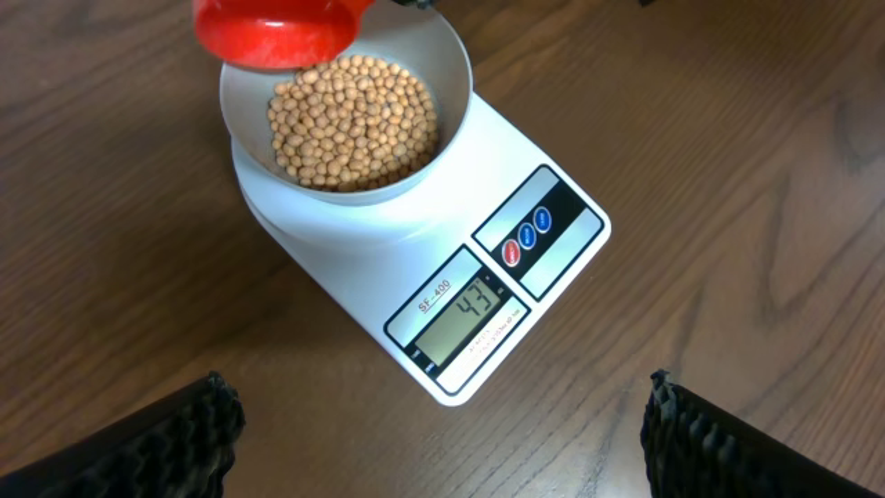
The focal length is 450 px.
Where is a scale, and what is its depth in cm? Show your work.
Position in the image: (447, 262)
Edge pixels: (304, 267), (494, 109)
Size in pixels = √((494 - 304)² + (267 - 109)²) = 247 px
Physical size ≈ 15.2 cm
Depth = focal length × physical size / size in pixels = 450 × 15.2 / 247 = 27.7 cm
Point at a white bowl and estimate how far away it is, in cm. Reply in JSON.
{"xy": [407, 35], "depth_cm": 24.7}
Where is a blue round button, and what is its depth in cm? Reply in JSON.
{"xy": [542, 215], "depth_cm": 27.3}
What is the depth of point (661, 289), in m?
0.286
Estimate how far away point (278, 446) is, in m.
0.244
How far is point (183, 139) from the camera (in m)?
0.289
